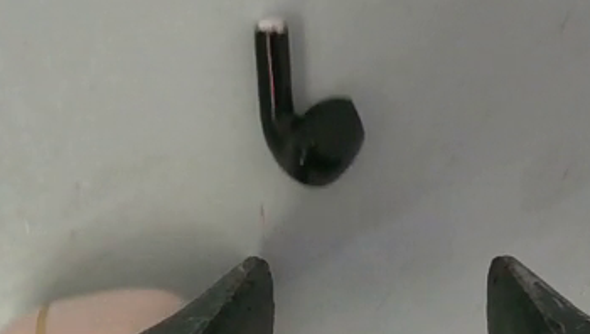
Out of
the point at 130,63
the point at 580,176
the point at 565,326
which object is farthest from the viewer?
the point at 580,176

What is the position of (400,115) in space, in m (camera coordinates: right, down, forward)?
(0.021, -0.010, 0.145)

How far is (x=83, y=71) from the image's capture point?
0.135 metres

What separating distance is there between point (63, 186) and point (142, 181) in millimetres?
14

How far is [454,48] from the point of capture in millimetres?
142

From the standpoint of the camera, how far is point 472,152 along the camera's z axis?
0.150 metres

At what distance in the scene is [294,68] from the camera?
0.140 m

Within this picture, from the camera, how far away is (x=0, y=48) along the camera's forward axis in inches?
5.18

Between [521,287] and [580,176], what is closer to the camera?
[521,287]

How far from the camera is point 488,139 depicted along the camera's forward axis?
0.491 feet

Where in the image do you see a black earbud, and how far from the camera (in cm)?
[307, 123], 13.6 cm

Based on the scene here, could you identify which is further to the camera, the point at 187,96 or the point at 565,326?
the point at 187,96

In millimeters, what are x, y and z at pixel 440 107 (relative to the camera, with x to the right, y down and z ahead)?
(30, -12, 146)

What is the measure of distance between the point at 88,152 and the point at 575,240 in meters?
0.107

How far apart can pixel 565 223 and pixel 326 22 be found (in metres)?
0.072

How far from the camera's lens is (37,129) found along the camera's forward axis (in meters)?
0.137

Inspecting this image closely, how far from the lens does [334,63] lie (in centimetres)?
14.0

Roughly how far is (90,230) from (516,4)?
9.4 cm
